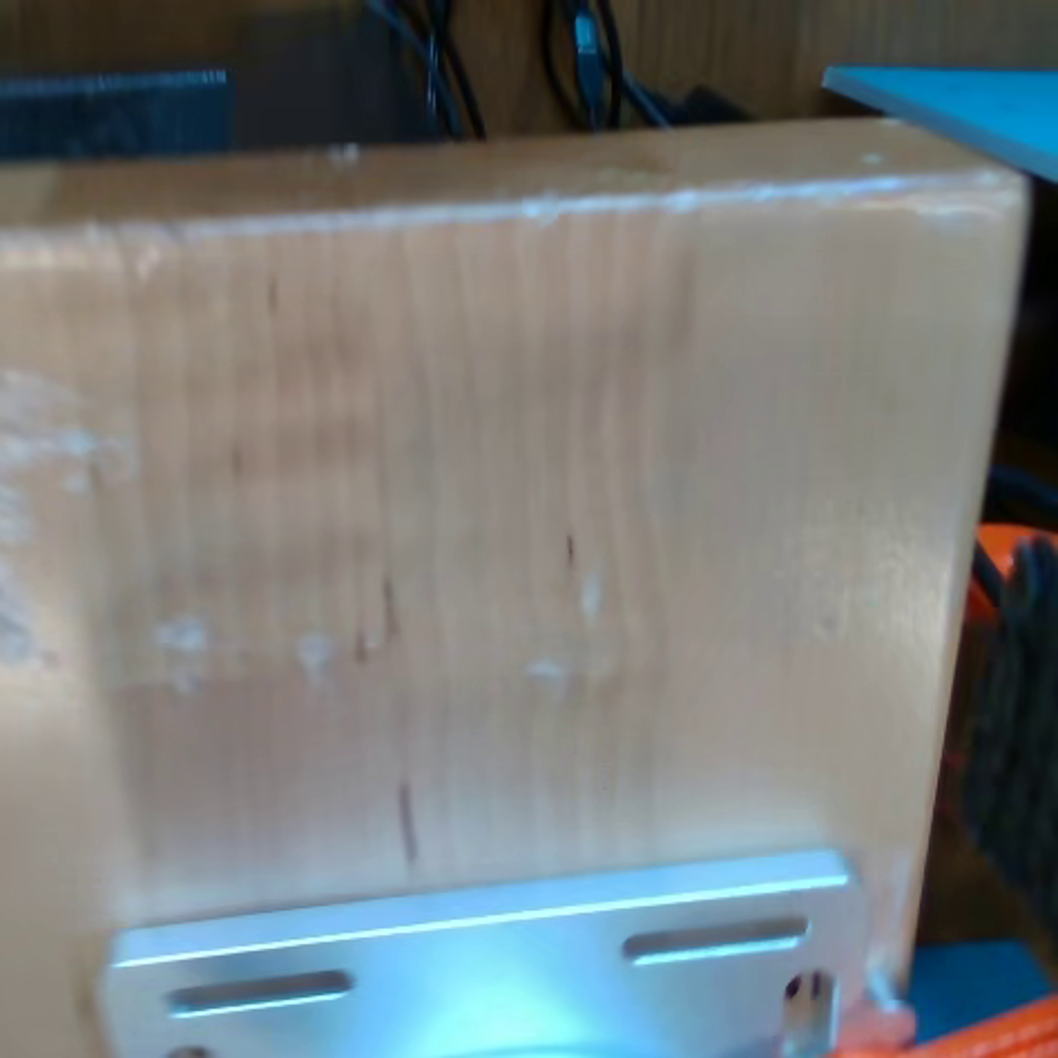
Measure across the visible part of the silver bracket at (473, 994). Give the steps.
Real size ≈ 12.6 cm
Opposite edges: (108, 1035), (857, 952)
Size in pixels = √((857 - 108)² + (1035 - 952)²) = 754 px
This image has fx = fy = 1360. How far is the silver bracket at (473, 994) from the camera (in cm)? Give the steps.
Distance = focal length · real size / size in pixels = 1360 · 12.6 / 754 = 22.7 cm
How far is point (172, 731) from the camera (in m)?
0.21
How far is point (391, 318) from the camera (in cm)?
18.1
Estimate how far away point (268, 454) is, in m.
0.19
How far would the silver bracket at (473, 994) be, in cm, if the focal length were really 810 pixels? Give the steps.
Distance = focal length · real size / size in pixels = 810 · 12.6 / 754 = 13.5 cm
